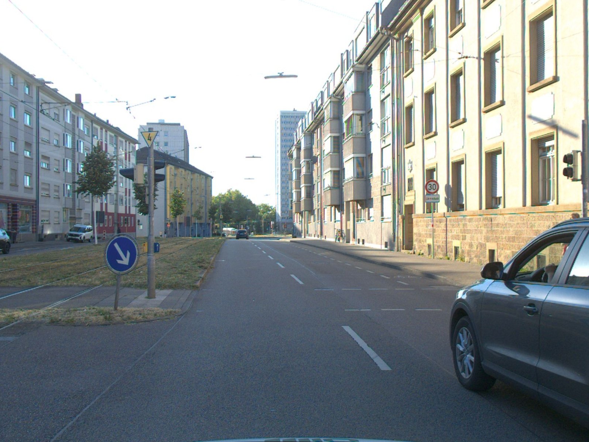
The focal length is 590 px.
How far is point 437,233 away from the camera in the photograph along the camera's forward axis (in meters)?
26.0

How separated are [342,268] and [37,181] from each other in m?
47.3

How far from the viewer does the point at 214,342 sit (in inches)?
316

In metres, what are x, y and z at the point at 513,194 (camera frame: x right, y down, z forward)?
(7.00, -0.82, 19.17)

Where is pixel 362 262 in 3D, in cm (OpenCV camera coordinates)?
(292, 170, 2551)

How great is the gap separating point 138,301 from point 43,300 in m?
1.95

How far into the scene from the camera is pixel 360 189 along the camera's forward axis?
1565 inches

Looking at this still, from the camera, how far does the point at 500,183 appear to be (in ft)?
67.6

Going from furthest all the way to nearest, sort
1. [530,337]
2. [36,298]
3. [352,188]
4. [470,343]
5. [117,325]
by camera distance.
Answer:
[352,188] → [36,298] → [117,325] → [470,343] → [530,337]

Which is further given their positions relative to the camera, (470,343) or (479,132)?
(479,132)

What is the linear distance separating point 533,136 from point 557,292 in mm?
14941

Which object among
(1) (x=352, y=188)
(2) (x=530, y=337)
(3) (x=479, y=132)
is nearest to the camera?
(2) (x=530, y=337)

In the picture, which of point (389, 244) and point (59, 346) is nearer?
point (59, 346)

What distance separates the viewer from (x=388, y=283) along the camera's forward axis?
16941mm

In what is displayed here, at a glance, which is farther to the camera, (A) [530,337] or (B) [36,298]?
(B) [36,298]

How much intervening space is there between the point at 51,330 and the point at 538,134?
47.9 ft

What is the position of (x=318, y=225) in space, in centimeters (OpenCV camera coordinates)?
(251, 46, 6340)

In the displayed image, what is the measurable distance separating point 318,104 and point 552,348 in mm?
59514

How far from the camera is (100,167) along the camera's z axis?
45215 millimetres

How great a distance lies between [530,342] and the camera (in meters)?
4.57

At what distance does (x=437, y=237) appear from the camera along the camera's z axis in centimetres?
2598

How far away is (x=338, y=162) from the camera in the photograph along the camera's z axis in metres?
49.4

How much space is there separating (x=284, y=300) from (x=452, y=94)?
14979 mm
